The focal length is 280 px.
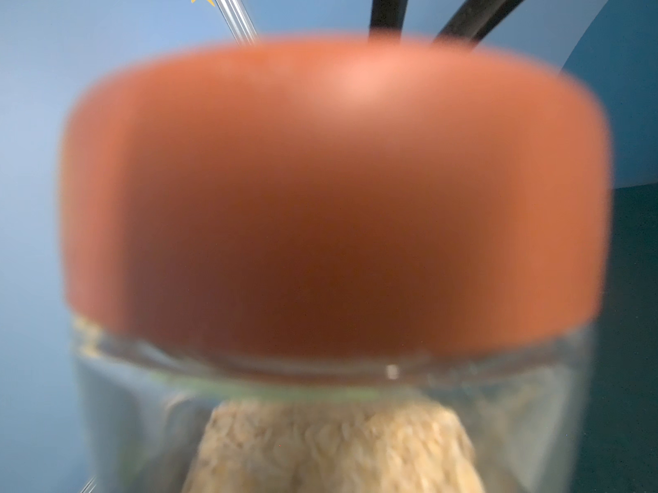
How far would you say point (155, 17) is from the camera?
0.477m

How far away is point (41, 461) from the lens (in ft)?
1.117

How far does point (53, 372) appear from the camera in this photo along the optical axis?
0.355 metres

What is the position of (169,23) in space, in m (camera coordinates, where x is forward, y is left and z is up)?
(0.495, 0.279, 0.363)

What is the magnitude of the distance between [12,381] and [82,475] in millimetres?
169

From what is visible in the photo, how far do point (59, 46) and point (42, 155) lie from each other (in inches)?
5.67

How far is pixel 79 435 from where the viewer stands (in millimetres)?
373

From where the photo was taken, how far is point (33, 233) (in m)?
0.349

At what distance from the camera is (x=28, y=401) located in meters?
0.335

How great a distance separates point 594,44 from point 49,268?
0.807 meters

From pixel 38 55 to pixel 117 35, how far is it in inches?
4.44

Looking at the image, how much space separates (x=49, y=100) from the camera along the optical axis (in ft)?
1.216

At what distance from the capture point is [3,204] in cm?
33.0

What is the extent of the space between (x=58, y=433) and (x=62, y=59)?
49.2cm

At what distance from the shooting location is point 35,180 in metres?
0.354

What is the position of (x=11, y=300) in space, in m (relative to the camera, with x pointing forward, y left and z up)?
(0.328, 0.406, -0.064)

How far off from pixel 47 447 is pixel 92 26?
1.861 feet

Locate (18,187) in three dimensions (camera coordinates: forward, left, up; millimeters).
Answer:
(341, 400, 71)
